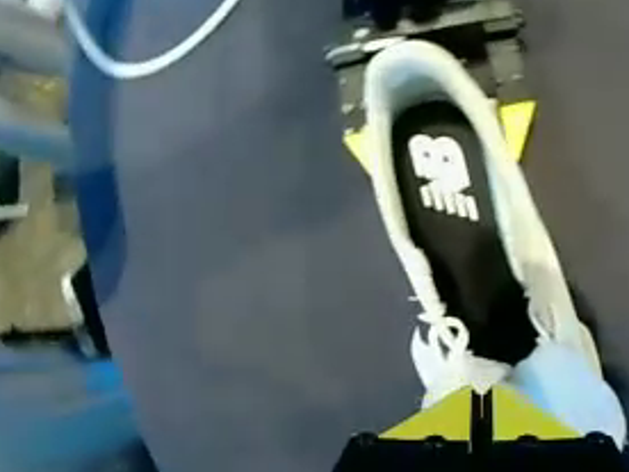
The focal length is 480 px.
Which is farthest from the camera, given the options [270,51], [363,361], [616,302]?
[270,51]

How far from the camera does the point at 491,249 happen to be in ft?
0.894

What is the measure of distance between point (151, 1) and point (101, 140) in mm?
160

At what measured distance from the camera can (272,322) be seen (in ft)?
1.224

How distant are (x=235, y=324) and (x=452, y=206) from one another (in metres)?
0.204

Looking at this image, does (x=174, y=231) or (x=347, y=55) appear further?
(x=174, y=231)

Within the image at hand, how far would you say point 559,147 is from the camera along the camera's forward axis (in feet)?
0.957

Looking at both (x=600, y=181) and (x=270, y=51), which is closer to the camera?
(x=600, y=181)

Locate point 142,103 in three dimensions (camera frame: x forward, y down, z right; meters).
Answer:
(0.461, -0.127, -0.185)

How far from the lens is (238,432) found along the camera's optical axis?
38.2cm

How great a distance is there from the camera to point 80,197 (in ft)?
1.606

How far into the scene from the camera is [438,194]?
28.7 cm

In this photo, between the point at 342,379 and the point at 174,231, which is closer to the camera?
the point at 342,379

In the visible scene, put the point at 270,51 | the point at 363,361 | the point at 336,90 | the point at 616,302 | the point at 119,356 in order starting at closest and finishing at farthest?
the point at 616,302 → the point at 363,361 → the point at 336,90 → the point at 270,51 → the point at 119,356

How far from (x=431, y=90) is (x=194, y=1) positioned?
1.031 ft

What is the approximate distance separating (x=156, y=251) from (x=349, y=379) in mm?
212

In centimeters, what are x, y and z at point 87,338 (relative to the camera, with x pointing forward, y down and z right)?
(105.6, 24.0, -56.8)

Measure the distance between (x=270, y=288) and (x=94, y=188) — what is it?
0.811 feet

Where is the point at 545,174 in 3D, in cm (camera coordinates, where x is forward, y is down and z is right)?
(29.5, -4.2, 15.5)

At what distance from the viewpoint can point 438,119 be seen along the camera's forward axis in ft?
0.941

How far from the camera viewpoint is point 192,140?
1.392ft

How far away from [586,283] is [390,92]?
0.587 ft

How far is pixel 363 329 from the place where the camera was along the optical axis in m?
0.341
